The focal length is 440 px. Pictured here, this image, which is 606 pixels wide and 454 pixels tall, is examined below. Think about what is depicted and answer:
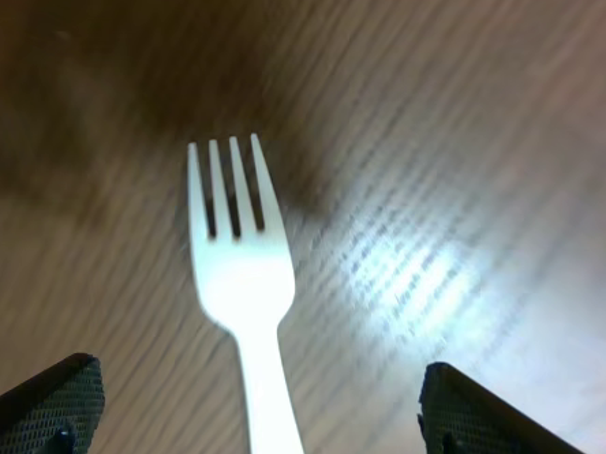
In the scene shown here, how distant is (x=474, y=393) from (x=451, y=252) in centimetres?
5.8

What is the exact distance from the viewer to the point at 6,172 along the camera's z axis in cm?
10.4

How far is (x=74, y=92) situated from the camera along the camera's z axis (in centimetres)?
9.9

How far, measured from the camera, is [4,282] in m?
0.116

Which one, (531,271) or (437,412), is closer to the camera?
(437,412)

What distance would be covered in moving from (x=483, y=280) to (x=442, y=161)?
41 mm

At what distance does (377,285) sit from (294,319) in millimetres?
27

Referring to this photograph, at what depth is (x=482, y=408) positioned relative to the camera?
7.4 cm

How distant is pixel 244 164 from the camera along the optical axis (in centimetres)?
11.1

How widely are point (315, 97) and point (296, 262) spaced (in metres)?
0.045

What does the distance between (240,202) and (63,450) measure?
0.216 feet

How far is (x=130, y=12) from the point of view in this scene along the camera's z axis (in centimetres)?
9.4

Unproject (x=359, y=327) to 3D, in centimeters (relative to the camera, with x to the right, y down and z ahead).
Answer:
(1.7, 3.1, 13.8)

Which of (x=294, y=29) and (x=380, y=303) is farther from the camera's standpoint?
(x=380, y=303)

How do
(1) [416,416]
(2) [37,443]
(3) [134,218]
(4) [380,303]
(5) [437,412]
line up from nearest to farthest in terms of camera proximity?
(2) [37,443], (5) [437,412], (3) [134,218], (4) [380,303], (1) [416,416]

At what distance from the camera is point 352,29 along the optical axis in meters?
0.102

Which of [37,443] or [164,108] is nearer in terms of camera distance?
[37,443]

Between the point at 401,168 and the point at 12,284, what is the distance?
0.112 m

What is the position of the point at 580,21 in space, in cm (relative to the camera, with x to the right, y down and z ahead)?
(6.4, -4.7, 10.9)

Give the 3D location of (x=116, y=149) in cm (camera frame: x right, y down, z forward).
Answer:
(-4.6, -1.9, 10.6)

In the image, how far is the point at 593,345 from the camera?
15.4 cm

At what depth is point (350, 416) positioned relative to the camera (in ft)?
0.505

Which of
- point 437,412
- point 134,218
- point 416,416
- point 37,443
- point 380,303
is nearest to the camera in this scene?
point 37,443
